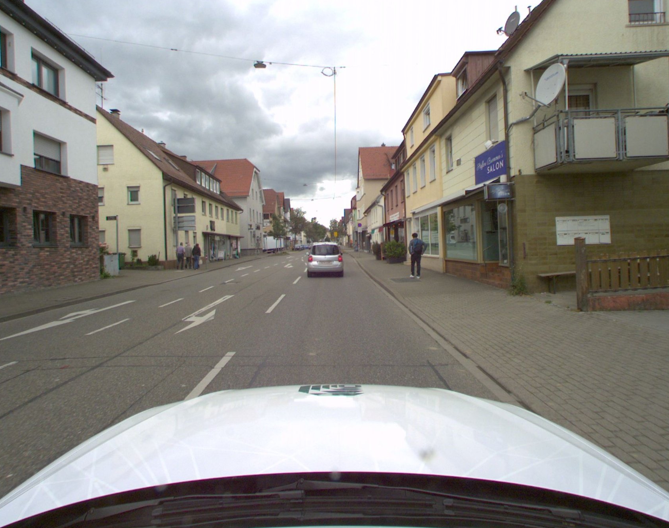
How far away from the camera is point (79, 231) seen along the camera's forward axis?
15.9m

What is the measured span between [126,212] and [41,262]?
11422mm

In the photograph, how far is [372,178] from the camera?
51502 mm

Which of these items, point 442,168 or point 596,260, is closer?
point 596,260

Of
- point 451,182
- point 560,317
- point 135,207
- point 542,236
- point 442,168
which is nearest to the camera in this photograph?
point 560,317

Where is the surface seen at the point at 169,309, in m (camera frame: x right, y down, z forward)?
(-4.10, 1.08, 9.46)

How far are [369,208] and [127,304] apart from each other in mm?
34510

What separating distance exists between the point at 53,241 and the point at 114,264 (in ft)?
14.3

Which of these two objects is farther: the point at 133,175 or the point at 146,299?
the point at 133,175

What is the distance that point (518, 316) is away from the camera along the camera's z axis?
290 inches

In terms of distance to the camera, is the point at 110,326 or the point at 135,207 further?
the point at 135,207

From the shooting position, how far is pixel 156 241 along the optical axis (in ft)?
78.8

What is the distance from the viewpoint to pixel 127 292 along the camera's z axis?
14274 millimetres

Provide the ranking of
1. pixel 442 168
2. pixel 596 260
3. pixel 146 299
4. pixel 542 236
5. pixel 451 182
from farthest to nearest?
pixel 442 168, pixel 451 182, pixel 146 299, pixel 542 236, pixel 596 260

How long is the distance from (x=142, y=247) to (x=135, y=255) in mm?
643

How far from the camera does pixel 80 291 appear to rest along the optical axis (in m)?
13.4

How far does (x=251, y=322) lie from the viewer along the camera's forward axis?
7433 millimetres

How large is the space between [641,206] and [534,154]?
9.71 feet

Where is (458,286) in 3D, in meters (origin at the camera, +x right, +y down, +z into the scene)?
(3.63, 0.63, 11.45)

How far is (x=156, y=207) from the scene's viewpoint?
23909 mm

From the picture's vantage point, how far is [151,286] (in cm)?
1583

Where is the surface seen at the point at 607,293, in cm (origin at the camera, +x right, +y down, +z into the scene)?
(613, 64, 888)

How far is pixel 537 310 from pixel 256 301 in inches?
256
